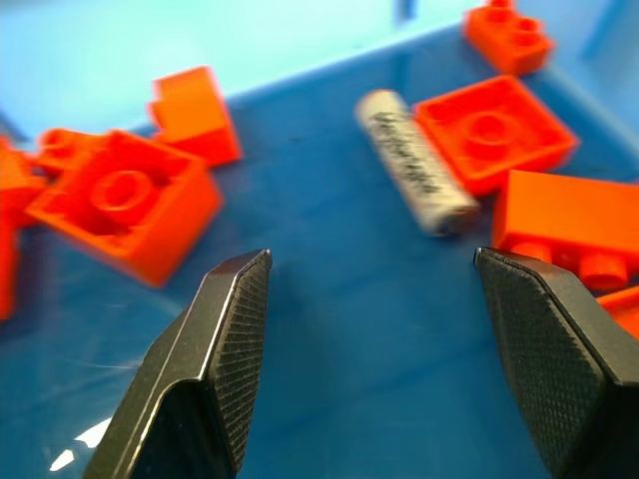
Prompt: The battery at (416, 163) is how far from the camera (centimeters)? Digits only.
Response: 11.1

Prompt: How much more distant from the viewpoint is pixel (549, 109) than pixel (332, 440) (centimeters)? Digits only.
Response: 4.5

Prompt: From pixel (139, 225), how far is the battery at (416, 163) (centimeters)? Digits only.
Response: 7.9

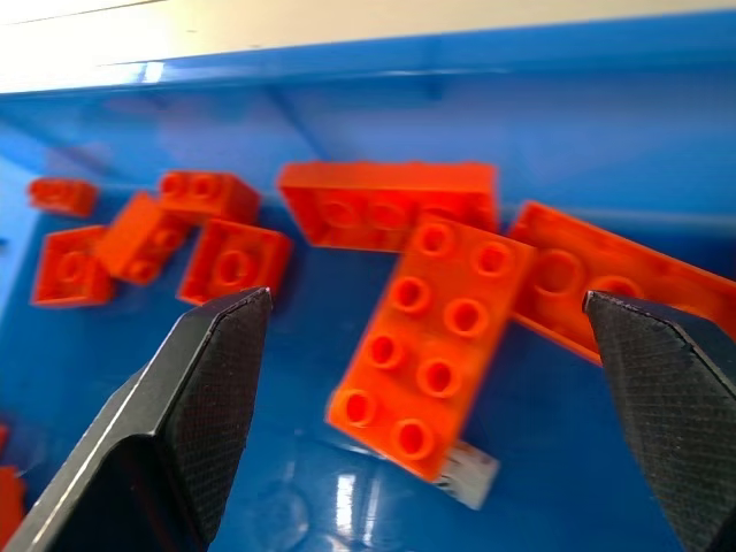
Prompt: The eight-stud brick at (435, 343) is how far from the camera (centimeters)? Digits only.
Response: 11.6

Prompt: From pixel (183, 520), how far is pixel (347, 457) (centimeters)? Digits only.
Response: 7.8

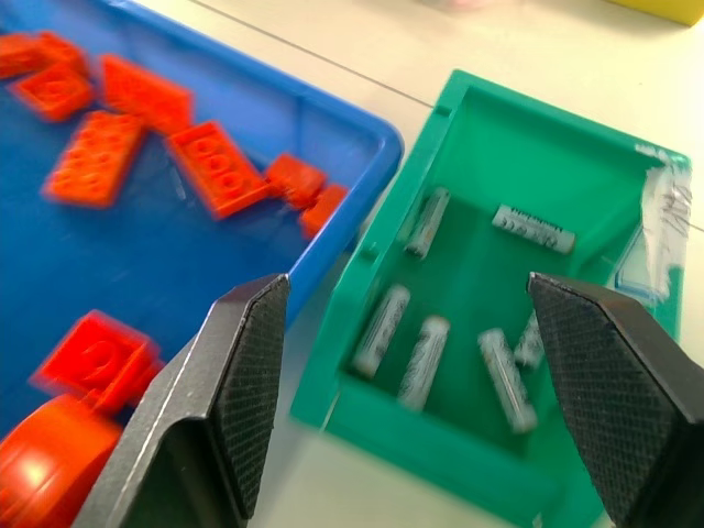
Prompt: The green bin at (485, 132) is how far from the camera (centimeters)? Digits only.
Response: 23.4

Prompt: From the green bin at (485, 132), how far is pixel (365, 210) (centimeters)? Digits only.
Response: 8.7

